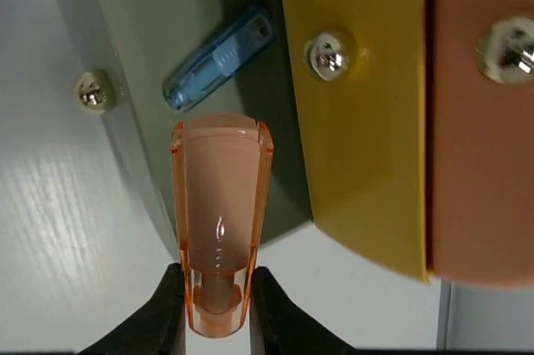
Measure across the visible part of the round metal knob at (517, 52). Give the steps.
True size ≈ 1.8 cm
Endpoints: (517, 17), (517, 83)
Size in the image = 83 - 17 = 66 px
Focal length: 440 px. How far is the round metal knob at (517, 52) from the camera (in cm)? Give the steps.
Depth = focal length * true size / size in the image = 440 * 1.8 / 66 = 12.0 cm
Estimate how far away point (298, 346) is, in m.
0.080
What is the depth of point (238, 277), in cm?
13.4
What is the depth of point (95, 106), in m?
0.218
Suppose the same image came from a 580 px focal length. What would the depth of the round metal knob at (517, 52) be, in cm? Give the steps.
Depth = focal length * true size / size in the image = 580 * 1.8 / 66 = 15.8 cm
